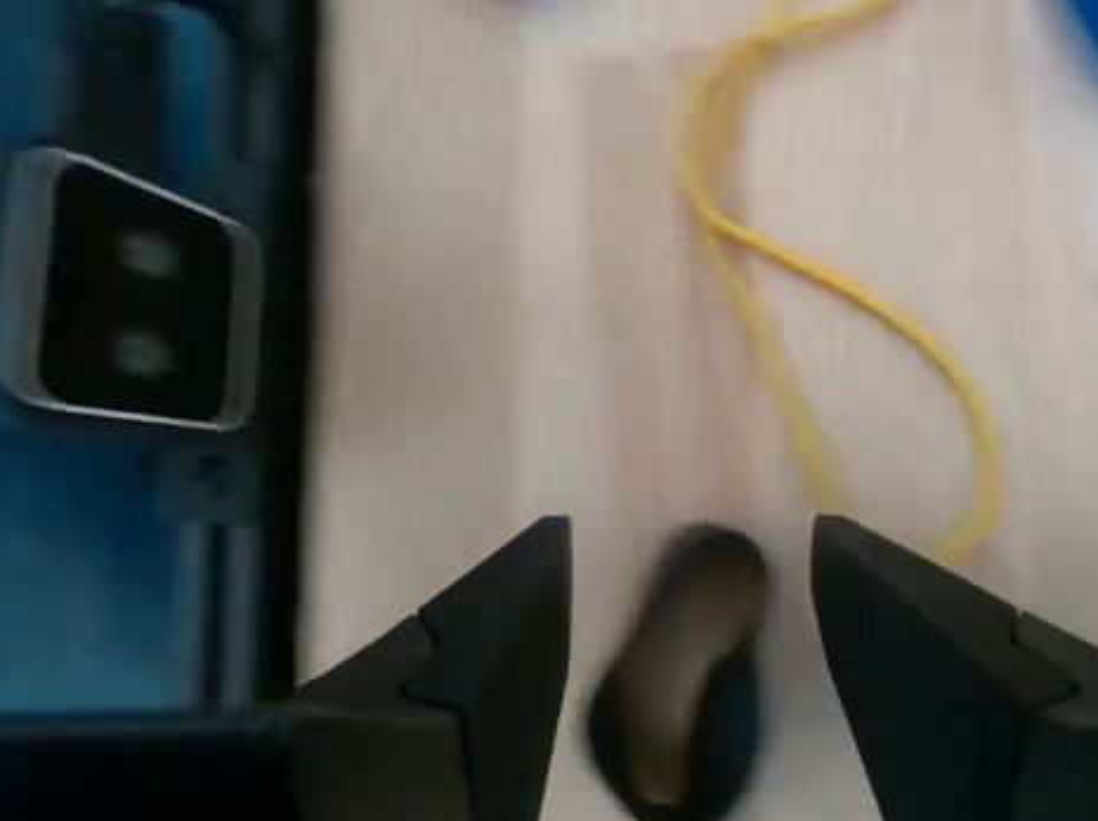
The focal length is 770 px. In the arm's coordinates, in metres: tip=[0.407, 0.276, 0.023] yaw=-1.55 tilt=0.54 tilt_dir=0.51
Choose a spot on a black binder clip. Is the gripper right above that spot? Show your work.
Black binder clip: pixel (676, 685)
Spot straight below the gripper: (732, 544)
Gap right in the image: about -0.008 m
Gap up in the image: about -0.023 m
Image right, in the arm's axes = (cos(yaw), sin(yaw)) = (cos(-1.55), sin(-1.55)) = (0.021, -1.000)
Image up, in the arm's axes = (-sin(yaw), cos(yaw)) = (1.000, 0.021)
Move = gap right * image right + gap up * image up = -0.008 * (0.021, -1.000) + (-0.023) * (1.000, 0.021) = (-0.023, 0.008) m
Goal = tip + move = (0.407, 0.276) + (-0.023, 0.008) = (0.384, 0.284) m
Distance to move = sqrt((-0.023)^2 + 0.008^2) = 0.024 m
Lined up (within 0.02 m)? 0.024 >= 0.02, so no
